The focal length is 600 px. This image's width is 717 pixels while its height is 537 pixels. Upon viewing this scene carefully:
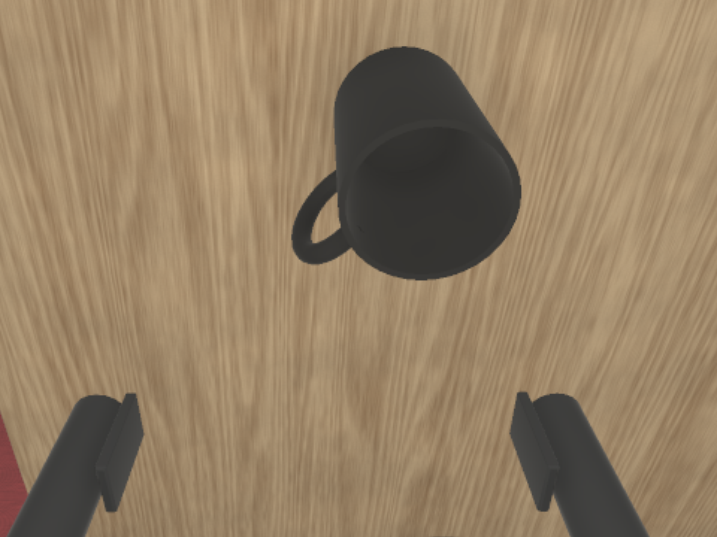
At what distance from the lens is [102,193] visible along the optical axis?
33.9cm

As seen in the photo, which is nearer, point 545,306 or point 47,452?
point 545,306

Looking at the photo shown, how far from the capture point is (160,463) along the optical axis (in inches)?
18.62

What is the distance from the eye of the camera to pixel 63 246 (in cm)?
35.8

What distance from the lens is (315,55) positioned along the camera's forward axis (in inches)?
11.89

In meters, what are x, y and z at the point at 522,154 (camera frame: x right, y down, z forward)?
(0.091, -0.064, 0.340)

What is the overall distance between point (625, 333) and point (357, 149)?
277 millimetres

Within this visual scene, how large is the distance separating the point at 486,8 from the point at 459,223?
4.34 inches

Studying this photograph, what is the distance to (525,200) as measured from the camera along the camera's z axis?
357 mm

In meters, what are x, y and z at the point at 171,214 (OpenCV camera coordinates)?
(-0.111, -0.032, 0.349)

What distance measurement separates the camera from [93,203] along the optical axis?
342mm

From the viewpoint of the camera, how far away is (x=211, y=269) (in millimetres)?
373

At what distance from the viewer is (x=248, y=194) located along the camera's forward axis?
34.5cm

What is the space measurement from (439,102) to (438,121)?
20 mm

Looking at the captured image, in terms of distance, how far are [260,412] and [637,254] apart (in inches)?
10.89
